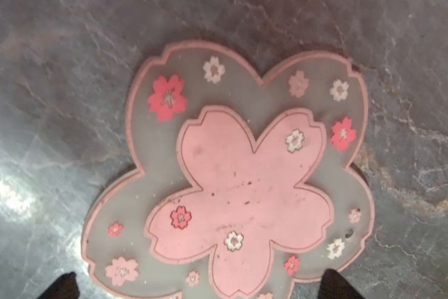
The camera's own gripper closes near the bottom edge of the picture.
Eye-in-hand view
The pink flower coaster at (228, 192), left of the hand or right of it?
Answer: right
If the hand keeps moving straight where it points, how far until the fingertips are level with the pink flower coaster at (228, 192) (inches)? Just the number.
Answer: 2.1
